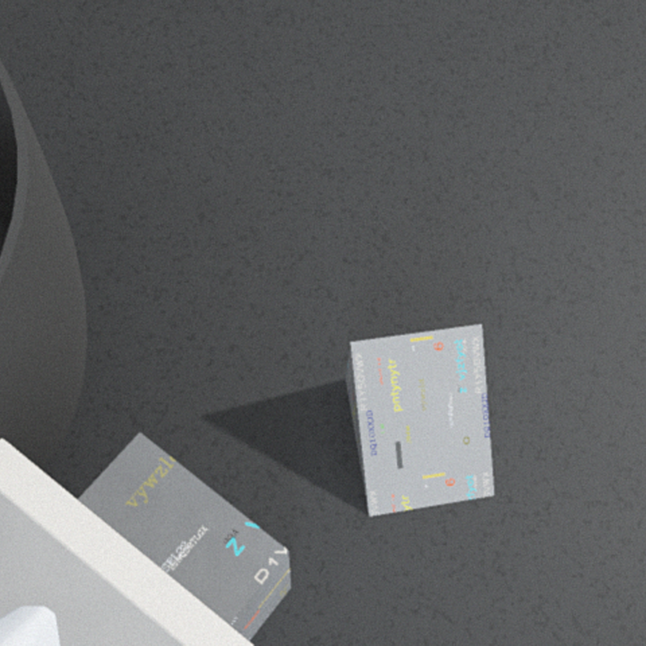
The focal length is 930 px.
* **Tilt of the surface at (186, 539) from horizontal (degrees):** 0
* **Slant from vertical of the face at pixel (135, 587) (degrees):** 66
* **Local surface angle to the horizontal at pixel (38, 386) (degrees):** 87
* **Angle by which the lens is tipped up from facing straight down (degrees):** 23
